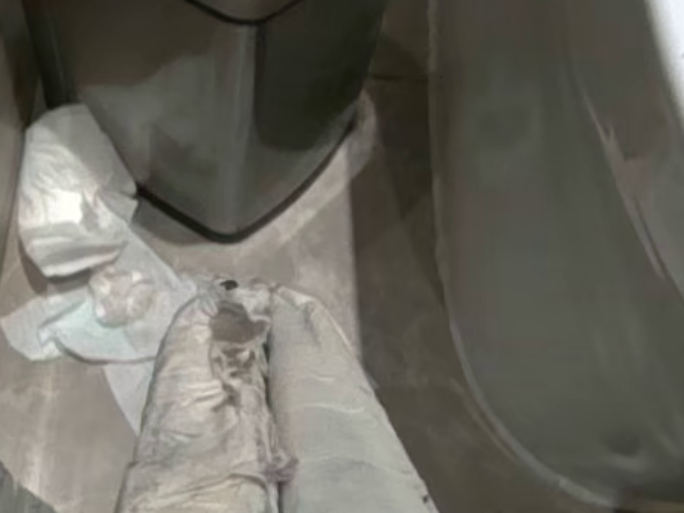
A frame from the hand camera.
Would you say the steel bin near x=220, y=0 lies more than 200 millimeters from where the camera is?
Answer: yes
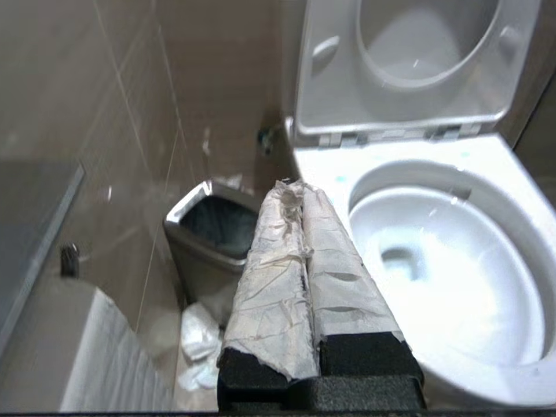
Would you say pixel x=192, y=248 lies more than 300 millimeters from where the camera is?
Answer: yes
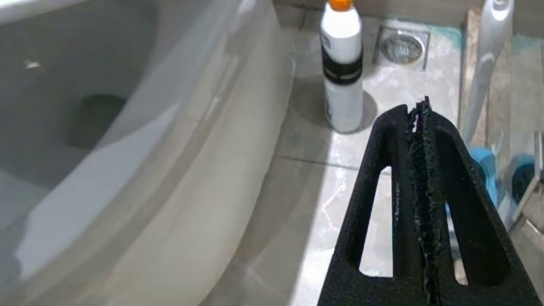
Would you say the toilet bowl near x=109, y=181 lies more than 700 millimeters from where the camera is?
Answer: no
